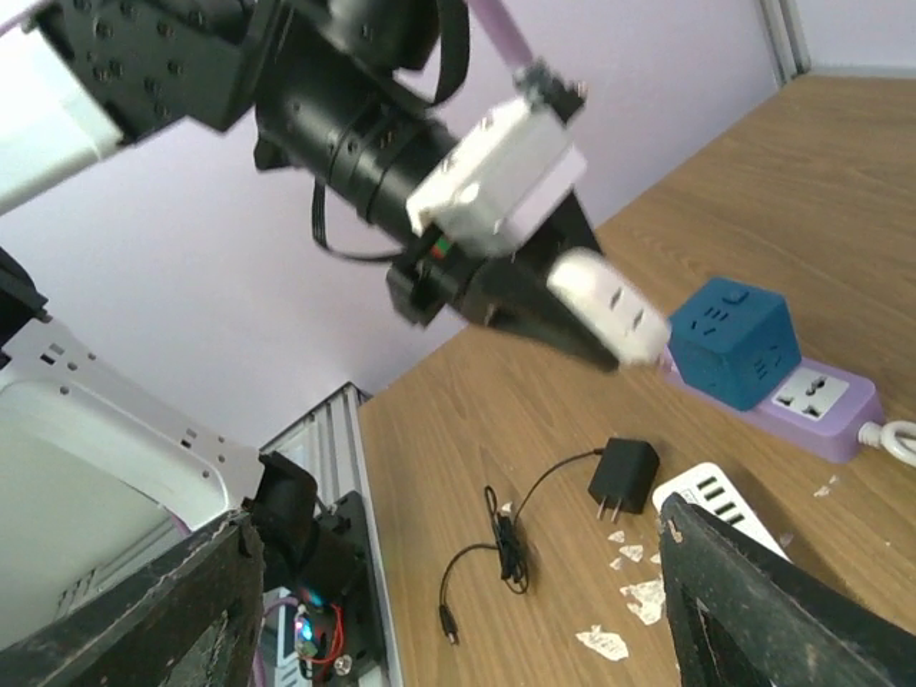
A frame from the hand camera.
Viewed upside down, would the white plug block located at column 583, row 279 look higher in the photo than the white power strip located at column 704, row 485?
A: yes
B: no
B
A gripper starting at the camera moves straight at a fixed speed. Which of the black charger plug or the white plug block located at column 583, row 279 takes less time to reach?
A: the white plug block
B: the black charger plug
A
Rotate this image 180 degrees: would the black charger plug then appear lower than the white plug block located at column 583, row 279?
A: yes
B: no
B
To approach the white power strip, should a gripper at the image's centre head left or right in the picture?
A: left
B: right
B
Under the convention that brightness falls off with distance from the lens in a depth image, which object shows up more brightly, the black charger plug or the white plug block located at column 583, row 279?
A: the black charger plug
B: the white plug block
B
